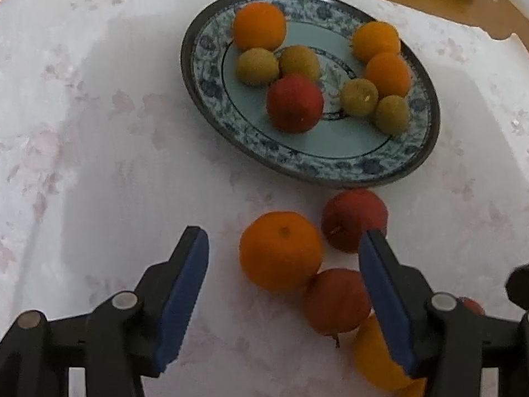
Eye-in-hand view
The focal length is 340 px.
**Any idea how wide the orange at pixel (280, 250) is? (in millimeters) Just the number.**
34

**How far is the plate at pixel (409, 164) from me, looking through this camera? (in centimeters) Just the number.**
18.7

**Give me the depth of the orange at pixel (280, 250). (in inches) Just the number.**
5.2

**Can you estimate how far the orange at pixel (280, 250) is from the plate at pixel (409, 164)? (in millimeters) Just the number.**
97

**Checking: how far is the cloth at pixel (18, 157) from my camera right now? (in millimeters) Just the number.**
146

